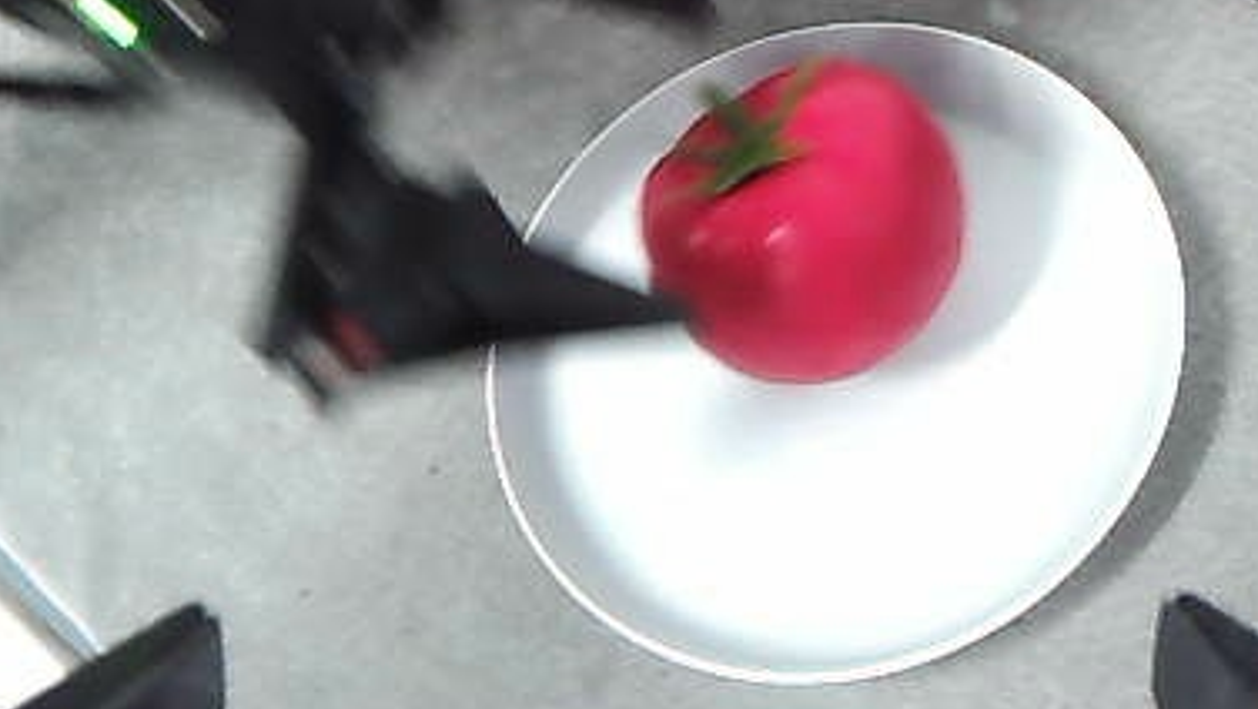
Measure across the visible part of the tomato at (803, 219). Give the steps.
Actual span ≈ 7.2 cm
Edge pixels: (755, 86), (859, 372)
Span in the image = √((859 − 755)² + (372 − 86)²) = 304 px
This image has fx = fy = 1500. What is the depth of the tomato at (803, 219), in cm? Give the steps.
Distance = focal length × actual span ÷ span in the image = 1500 × 7.2 ÷ 304 = 35.5 cm
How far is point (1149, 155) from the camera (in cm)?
40.1
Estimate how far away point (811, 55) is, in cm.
43.5
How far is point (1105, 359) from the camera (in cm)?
37.5
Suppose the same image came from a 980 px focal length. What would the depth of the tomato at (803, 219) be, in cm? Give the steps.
Distance = focal length × actual span ÷ span in the image = 980 × 7.2 ÷ 304 = 23.2 cm
